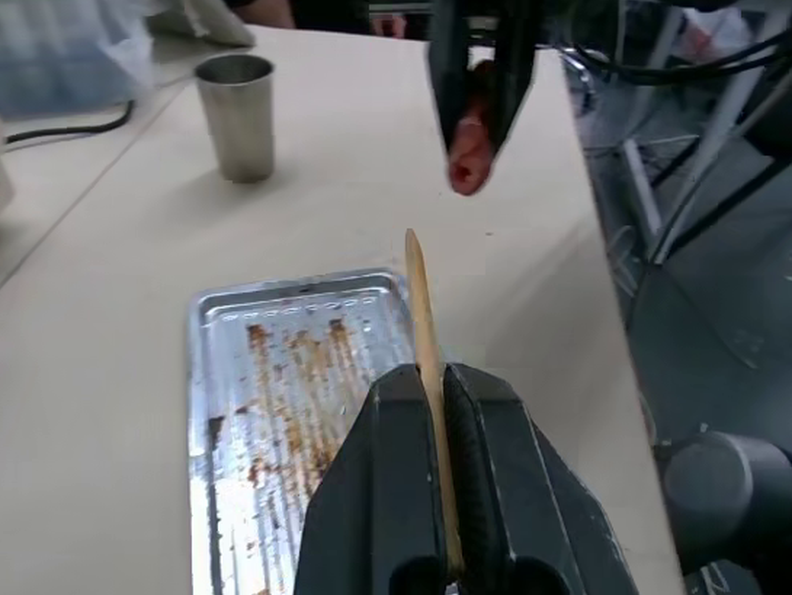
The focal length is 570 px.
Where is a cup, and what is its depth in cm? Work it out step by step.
Location: (236, 115)
Opposite edges: (233, 54), (233, 182)
Span in the image = 182 - 54 = 128 px
True span ~ 9.7 cm
Distance = focal length * true span / span in the image = 570 * 9.7 / 128 = 43.2 cm
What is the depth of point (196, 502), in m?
0.27
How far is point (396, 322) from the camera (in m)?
0.36
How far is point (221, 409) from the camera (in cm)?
30.6
